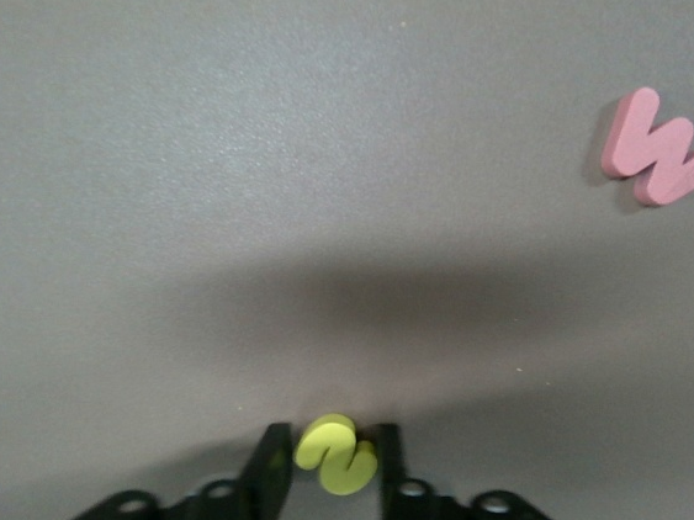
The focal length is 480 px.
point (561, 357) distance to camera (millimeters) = 150
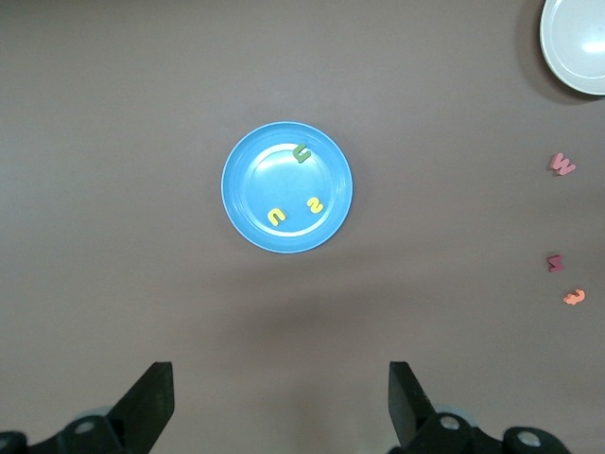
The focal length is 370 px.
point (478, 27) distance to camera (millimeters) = 540
